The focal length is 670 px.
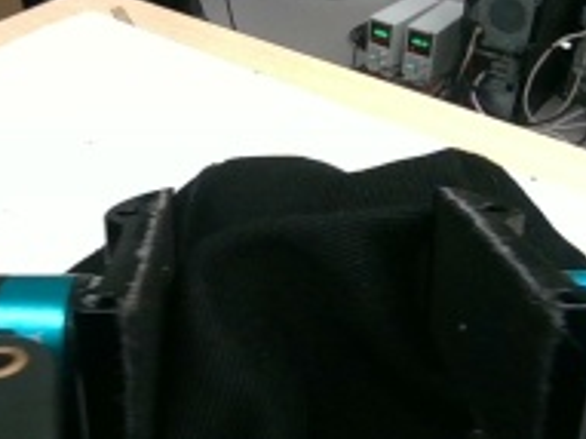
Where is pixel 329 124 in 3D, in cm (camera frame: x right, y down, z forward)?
(2.2, -5.8, 41.1)

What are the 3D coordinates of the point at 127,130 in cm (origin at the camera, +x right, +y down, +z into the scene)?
(-10.5, -5.6, 41.2)

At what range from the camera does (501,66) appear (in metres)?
1.49

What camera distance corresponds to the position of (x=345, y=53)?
6.131 feet

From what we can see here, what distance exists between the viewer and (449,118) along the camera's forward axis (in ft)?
1.41

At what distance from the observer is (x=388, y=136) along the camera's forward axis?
1.316 ft

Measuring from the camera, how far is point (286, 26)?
201.6cm

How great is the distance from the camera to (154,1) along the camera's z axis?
135.4cm

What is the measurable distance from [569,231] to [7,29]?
488 millimetres

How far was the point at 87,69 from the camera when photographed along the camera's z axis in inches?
18.79

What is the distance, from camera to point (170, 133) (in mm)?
407

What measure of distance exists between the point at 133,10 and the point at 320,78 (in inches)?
8.80

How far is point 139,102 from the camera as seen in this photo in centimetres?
43.6

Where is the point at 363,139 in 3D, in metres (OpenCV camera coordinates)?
(0.041, -0.047, 0.399)
